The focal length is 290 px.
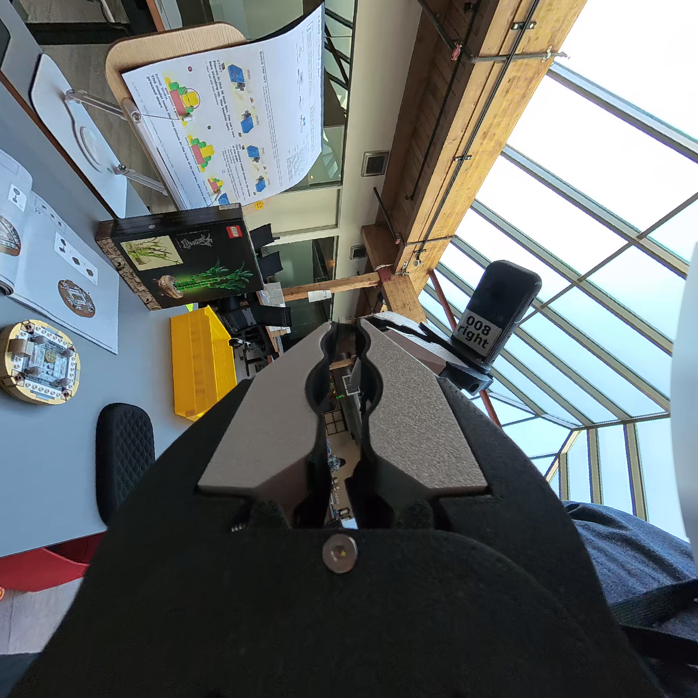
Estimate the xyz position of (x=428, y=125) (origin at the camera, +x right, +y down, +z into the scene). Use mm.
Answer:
(1101, -3116, 4079)

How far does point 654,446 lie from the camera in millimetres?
4601

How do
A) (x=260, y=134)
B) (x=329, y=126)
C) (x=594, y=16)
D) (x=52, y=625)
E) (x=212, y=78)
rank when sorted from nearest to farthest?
(x=212, y=78) < (x=260, y=134) < (x=52, y=625) < (x=594, y=16) < (x=329, y=126)

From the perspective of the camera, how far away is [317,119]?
746mm

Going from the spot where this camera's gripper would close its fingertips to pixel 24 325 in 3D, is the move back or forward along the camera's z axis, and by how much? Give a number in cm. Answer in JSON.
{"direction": "forward", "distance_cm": 18.0}

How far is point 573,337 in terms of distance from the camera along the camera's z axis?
15.635 ft

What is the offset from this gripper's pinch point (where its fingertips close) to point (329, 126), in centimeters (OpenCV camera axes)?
(-28.5, -319.0, 406.1)

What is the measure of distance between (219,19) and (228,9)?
129mm

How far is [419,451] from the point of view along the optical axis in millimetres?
72

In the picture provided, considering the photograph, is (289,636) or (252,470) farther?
(252,470)

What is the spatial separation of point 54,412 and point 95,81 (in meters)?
3.097

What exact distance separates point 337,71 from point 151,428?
4.853m

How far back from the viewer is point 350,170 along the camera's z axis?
4.831 m

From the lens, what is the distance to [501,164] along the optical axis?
399.4 cm

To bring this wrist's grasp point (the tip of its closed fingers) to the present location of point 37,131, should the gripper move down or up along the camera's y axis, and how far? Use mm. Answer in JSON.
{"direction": "up", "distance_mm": 315}

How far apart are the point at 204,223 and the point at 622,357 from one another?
5930mm

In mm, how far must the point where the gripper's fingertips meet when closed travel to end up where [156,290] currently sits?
649

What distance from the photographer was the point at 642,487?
15.117 ft

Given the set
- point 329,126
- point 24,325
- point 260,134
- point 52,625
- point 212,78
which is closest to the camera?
point 24,325

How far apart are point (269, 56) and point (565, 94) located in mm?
4195

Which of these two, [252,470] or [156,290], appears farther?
[156,290]

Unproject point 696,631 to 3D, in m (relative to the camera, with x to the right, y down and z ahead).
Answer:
(0.220, 0.179, 0.185)

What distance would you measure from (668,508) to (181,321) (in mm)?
6469

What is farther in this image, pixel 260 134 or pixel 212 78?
pixel 260 134

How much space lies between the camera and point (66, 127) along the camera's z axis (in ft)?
1.671

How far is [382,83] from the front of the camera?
381.5 centimetres

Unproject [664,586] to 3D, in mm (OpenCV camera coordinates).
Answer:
(231, 174, 214)
